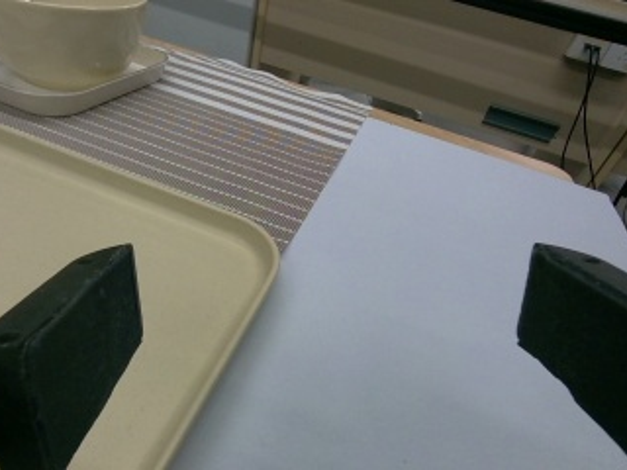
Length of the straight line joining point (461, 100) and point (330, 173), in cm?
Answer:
119.8 cm
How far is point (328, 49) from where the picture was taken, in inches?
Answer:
54.6 in
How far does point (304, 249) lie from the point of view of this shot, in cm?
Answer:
23.1 cm
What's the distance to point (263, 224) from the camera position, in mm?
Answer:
241 mm
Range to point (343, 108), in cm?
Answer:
41.9 cm
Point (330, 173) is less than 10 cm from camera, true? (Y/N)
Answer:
N
